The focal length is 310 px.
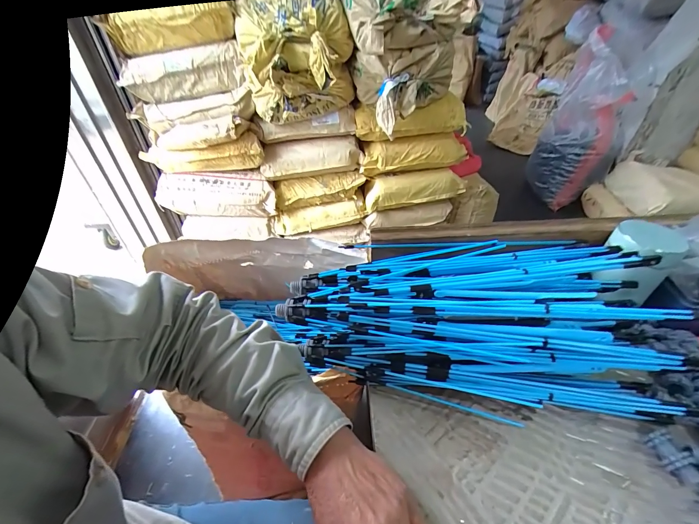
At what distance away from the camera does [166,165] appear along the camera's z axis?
45.78 inches

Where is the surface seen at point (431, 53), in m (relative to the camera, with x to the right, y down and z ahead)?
(0.289, -0.734, 1.091)

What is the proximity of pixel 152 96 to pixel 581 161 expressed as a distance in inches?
83.66

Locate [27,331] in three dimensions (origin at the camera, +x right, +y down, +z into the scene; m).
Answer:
(-0.207, 0.044, 0.199)

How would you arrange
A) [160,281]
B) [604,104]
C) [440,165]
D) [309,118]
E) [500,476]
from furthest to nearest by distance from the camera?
1. [604,104]
2. [440,165]
3. [309,118]
4. [160,281]
5. [500,476]

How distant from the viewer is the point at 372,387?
1.067 feet

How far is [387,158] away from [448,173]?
290 millimetres

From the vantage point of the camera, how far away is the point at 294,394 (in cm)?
28.4

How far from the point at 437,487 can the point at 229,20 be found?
1.221m

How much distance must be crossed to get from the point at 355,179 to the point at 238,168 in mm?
465

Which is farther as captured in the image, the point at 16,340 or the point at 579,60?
the point at 579,60

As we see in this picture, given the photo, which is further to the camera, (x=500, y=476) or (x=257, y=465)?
(x=257, y=465)

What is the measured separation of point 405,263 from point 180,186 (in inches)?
45.38

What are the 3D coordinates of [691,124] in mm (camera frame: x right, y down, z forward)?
(1795, -719, 1626)

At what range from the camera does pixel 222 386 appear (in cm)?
28.6

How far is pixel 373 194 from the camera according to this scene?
132.3 cm

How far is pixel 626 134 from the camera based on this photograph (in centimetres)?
172.1

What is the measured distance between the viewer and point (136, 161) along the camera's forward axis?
1141 mm

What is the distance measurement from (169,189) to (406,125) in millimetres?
948

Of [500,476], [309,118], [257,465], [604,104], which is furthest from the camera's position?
[604,104]

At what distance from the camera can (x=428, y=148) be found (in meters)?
1.287

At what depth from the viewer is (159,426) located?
1001 mm

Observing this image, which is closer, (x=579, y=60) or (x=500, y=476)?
(x=500, y=476)
